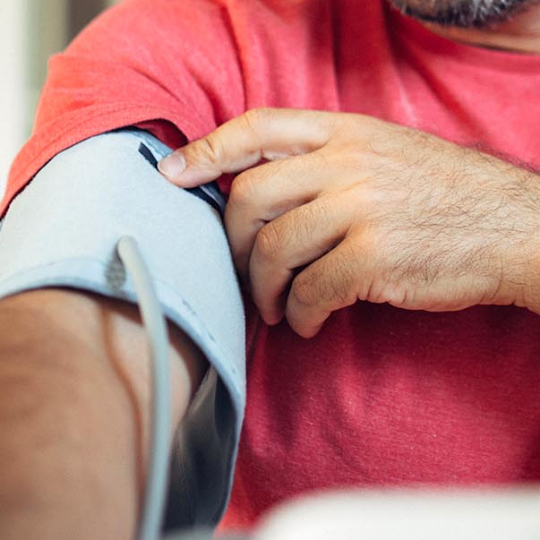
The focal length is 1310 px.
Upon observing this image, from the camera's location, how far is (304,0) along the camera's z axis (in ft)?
3.74

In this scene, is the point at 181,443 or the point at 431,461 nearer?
the point at 181,443

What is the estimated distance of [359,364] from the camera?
102cm

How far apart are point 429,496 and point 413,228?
0.52m

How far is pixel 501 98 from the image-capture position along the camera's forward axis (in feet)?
3.73

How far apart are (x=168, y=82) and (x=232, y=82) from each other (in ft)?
0.32

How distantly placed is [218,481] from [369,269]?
200 millimetres

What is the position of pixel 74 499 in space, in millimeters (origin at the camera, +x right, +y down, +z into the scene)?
(-71, 83, 484)

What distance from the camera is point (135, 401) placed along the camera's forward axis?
630 mm

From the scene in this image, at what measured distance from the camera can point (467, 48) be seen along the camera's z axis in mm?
1150

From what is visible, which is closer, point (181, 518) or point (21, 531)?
point (21, 531)

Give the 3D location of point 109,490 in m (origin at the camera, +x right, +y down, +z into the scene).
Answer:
(-0.06, 0.09, 0.52)

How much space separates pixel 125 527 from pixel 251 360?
495mm

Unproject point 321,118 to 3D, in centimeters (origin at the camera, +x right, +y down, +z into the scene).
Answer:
(3, -10, 86)

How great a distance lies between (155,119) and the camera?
86 cm

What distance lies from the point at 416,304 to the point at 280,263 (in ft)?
0.32

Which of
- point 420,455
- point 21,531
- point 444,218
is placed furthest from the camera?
point 420,455

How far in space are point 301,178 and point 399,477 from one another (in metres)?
0.30

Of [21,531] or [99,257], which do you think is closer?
[21,531]

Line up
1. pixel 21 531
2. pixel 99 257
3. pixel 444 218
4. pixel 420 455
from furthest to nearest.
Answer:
pixel 420 455, pixel 444 218, pixel 99 257, pixel 21 531

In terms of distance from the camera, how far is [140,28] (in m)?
0.98

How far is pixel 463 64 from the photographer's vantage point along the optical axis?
1145 millimetres

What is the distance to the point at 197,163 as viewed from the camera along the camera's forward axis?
820 mm
